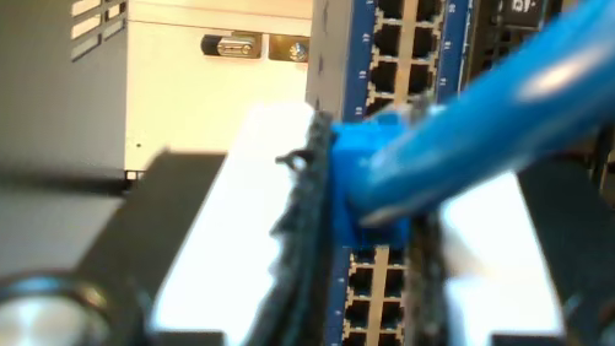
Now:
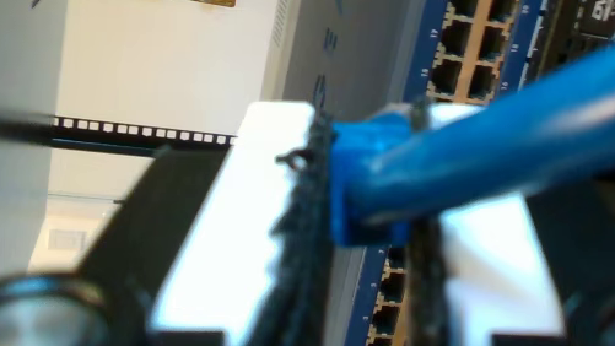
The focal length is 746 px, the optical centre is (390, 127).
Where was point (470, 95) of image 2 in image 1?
[410, 92]
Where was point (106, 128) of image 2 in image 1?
hidden
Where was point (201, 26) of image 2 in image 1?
[298, 84]
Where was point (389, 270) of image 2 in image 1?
[355, 266]
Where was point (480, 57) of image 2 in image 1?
[414, 56]
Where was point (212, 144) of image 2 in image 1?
hidden
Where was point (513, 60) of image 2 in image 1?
[448, 57]
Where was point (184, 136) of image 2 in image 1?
hidden
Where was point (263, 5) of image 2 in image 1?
hidden
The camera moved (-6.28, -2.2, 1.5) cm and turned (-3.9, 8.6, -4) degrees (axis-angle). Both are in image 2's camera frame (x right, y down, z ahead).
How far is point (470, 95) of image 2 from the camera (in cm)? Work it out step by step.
Match in image 1: (410, 92)
Lens distortion: small
Without the rotation = (410, 92) rotated by (3.9, -8.6, 4) degrees = (302, 38)
Shift in x = 302 - 470 = -168 px
Pixels from centre = 302 - 390 = -88 px
Depth = (focal length · move right - pixels from centre · move ahead) / shift = (746 · (-6.28) - (-88) · 1.5) / (-168) = (-4684.88 - (-132)) / (-168) = -4552.88 / (-168) = 27.1 cm
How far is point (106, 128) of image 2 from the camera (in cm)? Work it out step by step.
Match in image 1: hidden, so can't triangulate
Depth by eye ≈ 103.4 cm
